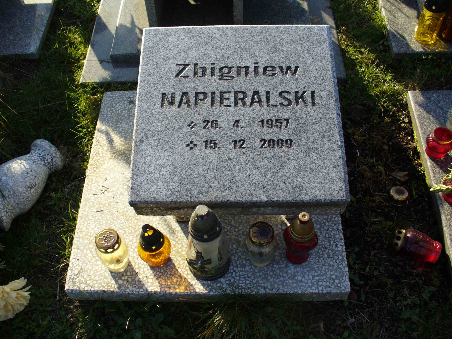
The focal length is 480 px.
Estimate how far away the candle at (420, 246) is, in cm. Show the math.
Endpoints: (393, 236), (440, 254)
True size ~ 14.0 cm
Size in the image = sqrt((440 - 393)**2 + (254 - 236)**2) = 50 px
Depth = focal length * true size / size in the image = 480 * 14.0 / 50 = 134.4 cm
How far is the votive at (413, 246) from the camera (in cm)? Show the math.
Endpoints: (393, 235), (440, 254)
True size ~ 14.0 cm
Size in the image = sqrt((440 - 393)**2 + (254 - 235)**2) = 51 px
Depth = focal length * true size / size in the image = 480 * 14.0 / 51 = 131.8 cm
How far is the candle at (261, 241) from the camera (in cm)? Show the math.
Endpoints: (262, 221), (261, 266)
True size ~ 11.7 cm
Size in the image = sqrt((262 - 261)**2 + (266 - 221)**2) = 45 px
Depth = focal length * true size / size in the image = 480 * 11.7 / 45 = 124.8 cm
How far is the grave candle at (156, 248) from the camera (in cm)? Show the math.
Endpoints: (153, 226), (153, 267)
True size ~ 10.2 cm
Size in the image = 267 - 226 = 41 px
Depth = focal length * true size / size in the image = 480 * 10.2 / 41 = 119.4 cm
